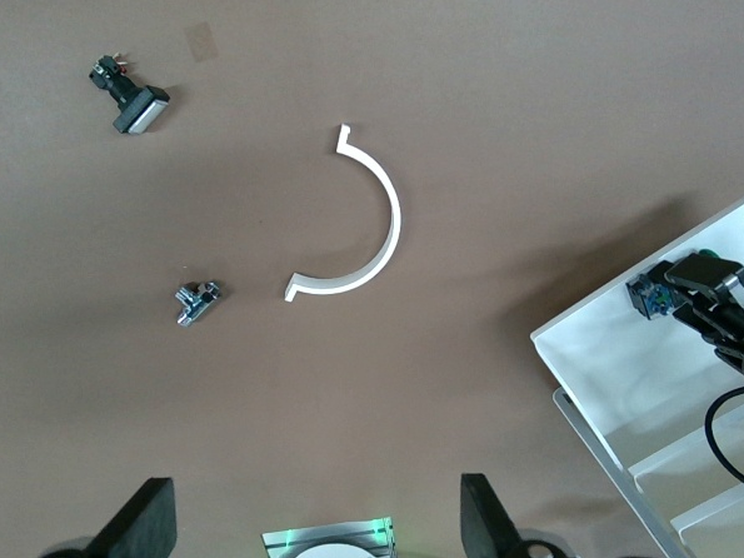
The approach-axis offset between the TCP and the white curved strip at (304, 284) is 373 millimetres.
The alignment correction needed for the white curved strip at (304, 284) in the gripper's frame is 42 millimetres left and 50 millimetres up.
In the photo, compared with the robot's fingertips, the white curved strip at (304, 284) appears higher.
